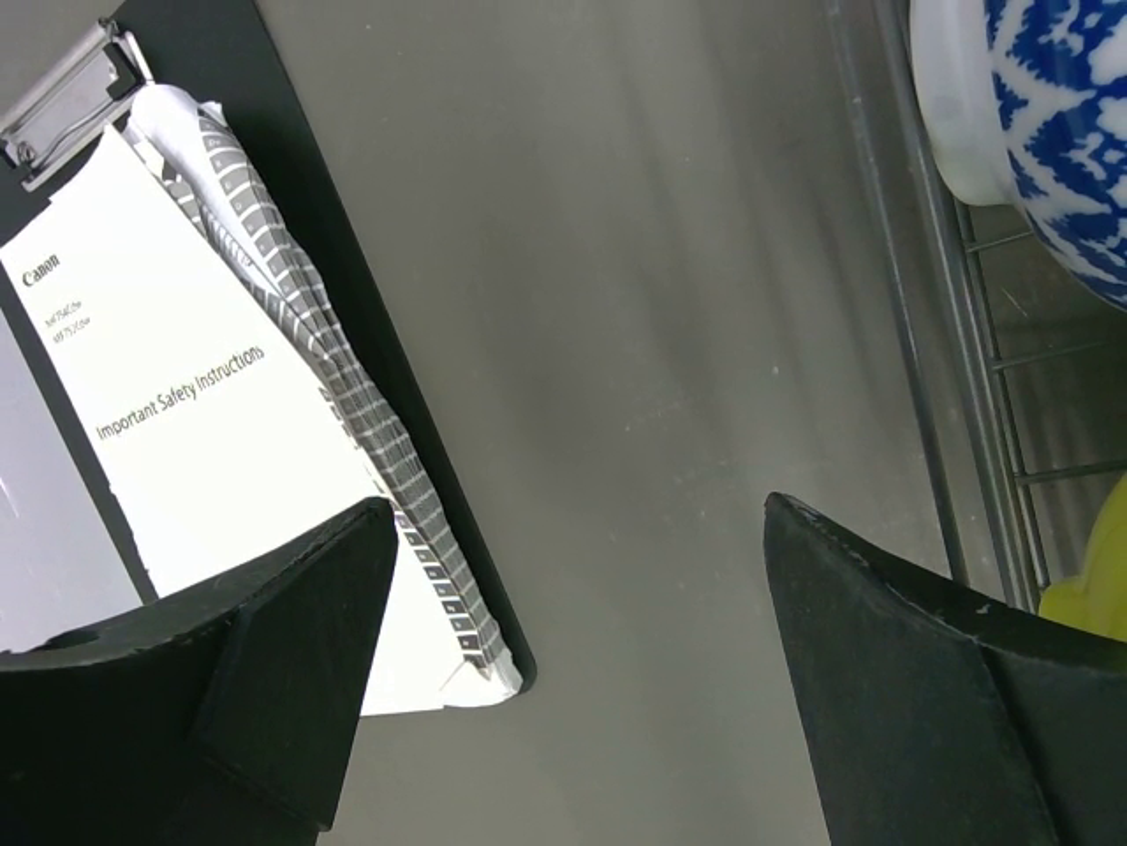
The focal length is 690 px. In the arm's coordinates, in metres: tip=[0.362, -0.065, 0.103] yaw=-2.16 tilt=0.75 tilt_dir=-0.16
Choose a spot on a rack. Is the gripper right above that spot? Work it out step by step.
Rack: pixel (1011, 371)
Where the gripper would land: (675, 432)
Gap right in the image ~ 0.094 m
Gap up in the image ~ 0.025 m
Image right, in the arm's axes = (cos(yaw), sin(yaw)) = (cos(-2.16), sin(-2.16)) = (-0.556, -0.831)
Image up, in the arm's axes = (-sin(yaw), cos(yaw)) = (0.831, -0.556)
Move = gap right * image right + gap up * image up = 0.094 * (-0.556, -0.831) + 0.025 * (0.831, -0.556) = (-0.031, -0.092) m
New position = tip + move = (0.362, -0.065) + (-0.031, -0.092) = (0.331, -0.157) m
Distance to move = sqrt((-0.031)**2 + (-0.092)**2) = 0.097 m
Lined up (within 0.02 m)? 0.097 >= 0.02, so no
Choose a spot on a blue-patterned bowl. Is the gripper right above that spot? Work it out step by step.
Blue-patterned bowl: pixel (1018, 78)
Where the gripper would land: (675, 432)
Gap right in the image ~ 0.072 m
Gap up in the image ~ 0.076 m
Image right, in the arm's axes = (cos(yaw), sin(yaw)) = (cos(-2.16), sin(-2.16)) = (-0.556, -0.831)
Image up, in the arm's axes = (-sin(yaw), cos(yaw)) = (0.831, -0.556)
Move = gap right * image right + gap up * image up = 0.072 * (-0.556, -0.831) + 0.076 * (0.831, -0.556) = (0.023, -0.102) m
New position = tip + move = (0.362, -0.065) + (0.023, -0.102) = (0.385, -0.167) m
Distance to move = sqrt(0.023**2 + (-0.102)**2) = 0.105 m
Lined up (within 0.02 m)? 0.105 >= 0.02, so no
